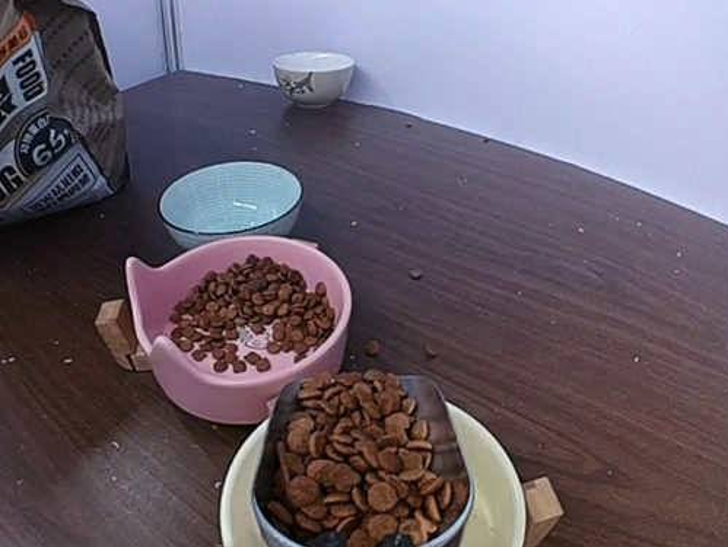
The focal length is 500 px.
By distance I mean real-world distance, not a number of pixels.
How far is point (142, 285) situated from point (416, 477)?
21.1 centimetres

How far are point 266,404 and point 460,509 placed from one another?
0.493ft

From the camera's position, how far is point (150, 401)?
280 millimetres

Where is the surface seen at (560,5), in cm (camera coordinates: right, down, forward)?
(24.4, -33.3, 52.0)

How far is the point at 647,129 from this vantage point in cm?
53.8

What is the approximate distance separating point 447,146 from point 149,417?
47.0cm

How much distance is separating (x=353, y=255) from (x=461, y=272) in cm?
8.9

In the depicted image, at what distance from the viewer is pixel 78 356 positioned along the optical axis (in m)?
0.304

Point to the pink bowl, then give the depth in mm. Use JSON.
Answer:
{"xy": [219, 394], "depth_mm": 234}

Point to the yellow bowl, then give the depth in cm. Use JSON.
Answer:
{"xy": [504, 503], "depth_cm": 19.6}

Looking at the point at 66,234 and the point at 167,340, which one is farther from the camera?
the point at 66,234

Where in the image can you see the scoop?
(273, 436)

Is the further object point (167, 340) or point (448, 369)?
point (448, 369)

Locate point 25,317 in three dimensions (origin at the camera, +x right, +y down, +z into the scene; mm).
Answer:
(-268, 33, 329)

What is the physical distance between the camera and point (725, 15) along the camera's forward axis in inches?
16.28

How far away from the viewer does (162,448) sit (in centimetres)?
25.5

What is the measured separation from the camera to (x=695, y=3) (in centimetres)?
42.9

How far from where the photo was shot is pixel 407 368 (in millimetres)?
315

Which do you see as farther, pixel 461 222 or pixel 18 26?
pixel 461 222

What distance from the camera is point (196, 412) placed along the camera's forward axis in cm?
25.3
